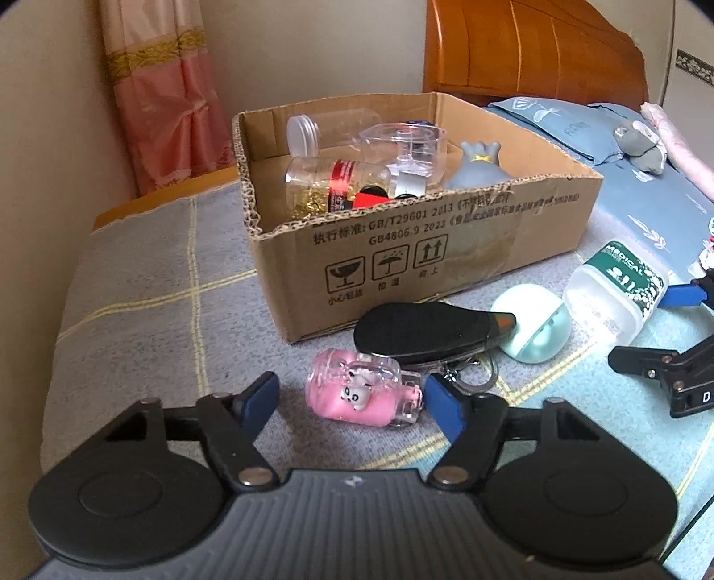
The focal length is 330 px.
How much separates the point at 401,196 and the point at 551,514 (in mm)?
183

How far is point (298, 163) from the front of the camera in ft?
0.673

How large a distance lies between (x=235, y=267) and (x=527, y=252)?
0.208m

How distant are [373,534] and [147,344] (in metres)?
0.191

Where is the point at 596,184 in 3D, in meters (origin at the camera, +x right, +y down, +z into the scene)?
(0.178, -0.085, 0.185)

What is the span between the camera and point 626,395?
15.1 centimetres

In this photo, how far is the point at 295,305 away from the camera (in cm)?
16.1

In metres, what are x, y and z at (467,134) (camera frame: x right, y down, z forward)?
(0.129, -0.187, 0.328)

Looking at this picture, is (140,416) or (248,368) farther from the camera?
(248,368)

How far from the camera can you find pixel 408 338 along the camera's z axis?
166 millimetres

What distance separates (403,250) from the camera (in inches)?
6.38

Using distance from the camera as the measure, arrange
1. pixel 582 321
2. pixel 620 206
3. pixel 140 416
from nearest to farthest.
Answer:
pixel 140 416, pixel 582 321, pixel 620 206

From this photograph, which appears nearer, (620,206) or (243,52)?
(620,206)

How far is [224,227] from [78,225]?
299 millimetres

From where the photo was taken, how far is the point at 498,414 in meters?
0.085

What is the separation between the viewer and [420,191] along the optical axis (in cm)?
20.1

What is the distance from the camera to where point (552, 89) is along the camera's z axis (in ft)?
3.159
